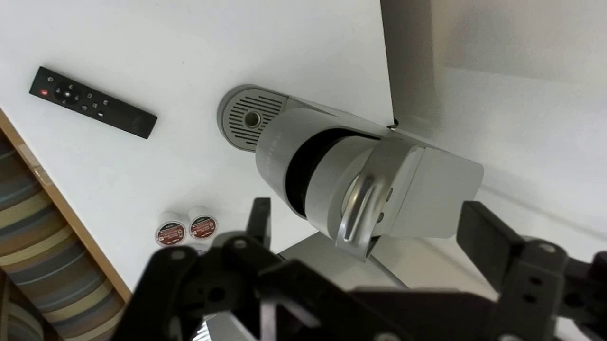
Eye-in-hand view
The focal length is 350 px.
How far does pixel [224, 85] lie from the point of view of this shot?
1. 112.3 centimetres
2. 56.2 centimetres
2
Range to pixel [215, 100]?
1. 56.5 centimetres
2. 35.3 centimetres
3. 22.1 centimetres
1
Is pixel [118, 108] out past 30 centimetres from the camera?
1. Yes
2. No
1
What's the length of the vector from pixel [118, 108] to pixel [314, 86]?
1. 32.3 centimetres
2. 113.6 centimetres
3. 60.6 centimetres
1
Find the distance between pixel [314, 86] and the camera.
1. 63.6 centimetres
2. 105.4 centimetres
1
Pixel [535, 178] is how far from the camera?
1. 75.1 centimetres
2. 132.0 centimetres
1
